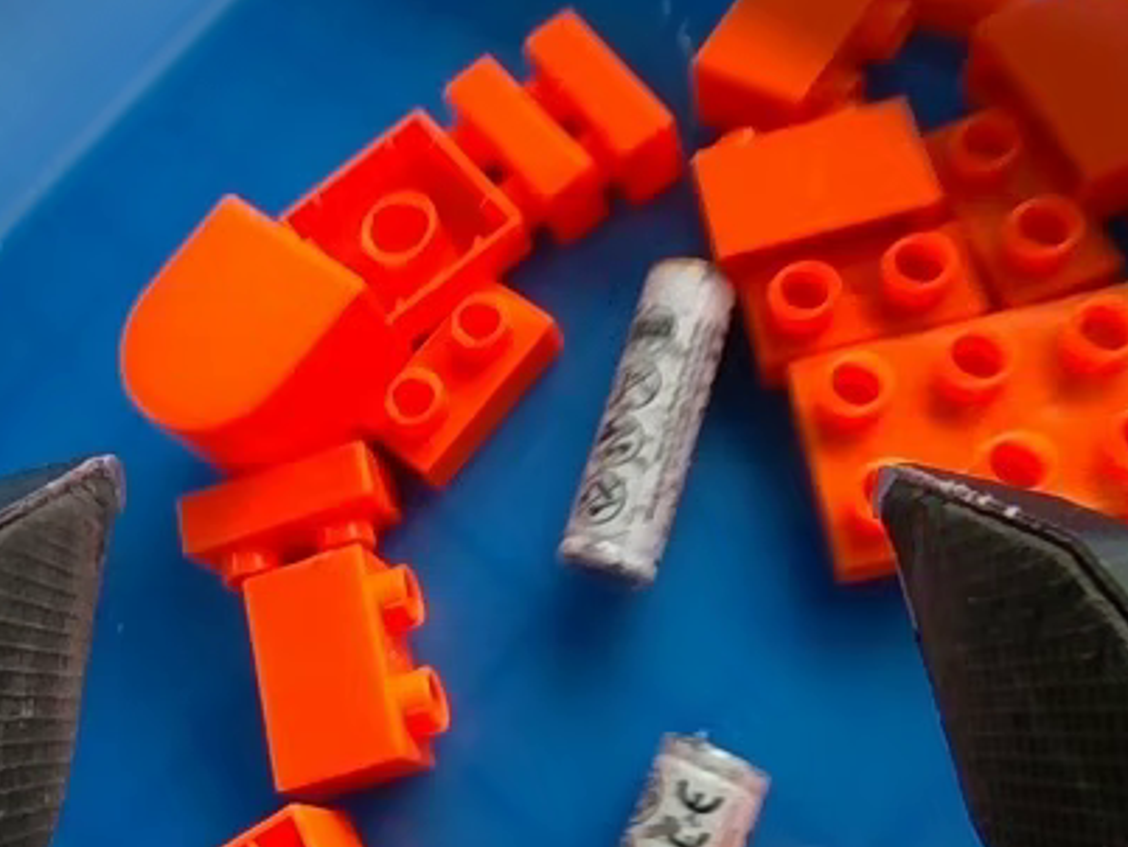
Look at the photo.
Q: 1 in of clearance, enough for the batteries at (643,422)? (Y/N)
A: Y
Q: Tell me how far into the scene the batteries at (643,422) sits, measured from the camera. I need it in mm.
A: It's roughly 153 mm from the lens.
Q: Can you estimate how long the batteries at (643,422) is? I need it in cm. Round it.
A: Best guess, 5 cm.
